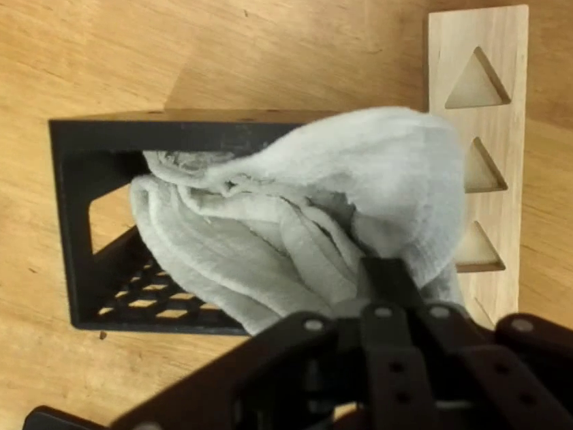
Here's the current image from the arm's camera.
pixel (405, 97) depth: 291 millimetres
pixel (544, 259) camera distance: 308 millimetres
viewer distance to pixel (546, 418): 81 millimetres
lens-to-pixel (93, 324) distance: 204 millimetres
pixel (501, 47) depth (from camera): 269 millimetres
